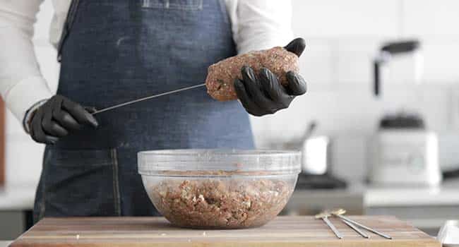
Range to the glass mixing bowl? Around 1.79 m.
Does a 0.18 m opening suffice to grasp the black glove @ (x=270, y=87) across its width? Return a boolean. true
How big is the ball of ground beef along its longest side? It's 0.16 m long.
To pick up the ball of ground beef, how wide is it across? It measures about 0.07 m.
What is the length of the glass mixing bowl at its widest or tallest, whichever is longer? Approximately 0.24 m.
